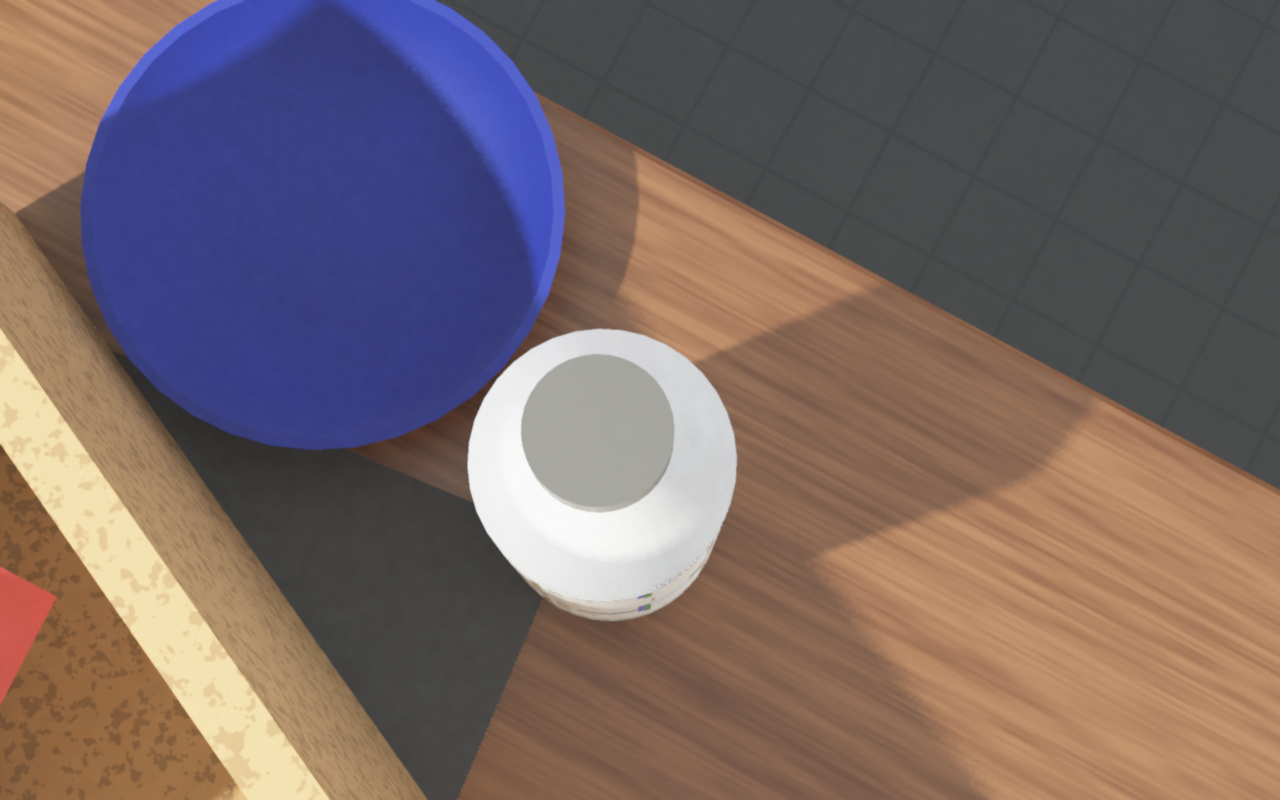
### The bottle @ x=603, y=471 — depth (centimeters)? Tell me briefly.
Estimated at 45.8 cm.

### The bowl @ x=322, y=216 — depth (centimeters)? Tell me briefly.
Estimated at 65.1 cm.

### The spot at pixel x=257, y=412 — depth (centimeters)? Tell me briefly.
Estimated at 62.8 cm.

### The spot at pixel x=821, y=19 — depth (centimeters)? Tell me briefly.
Estimated at 141.4 cm.

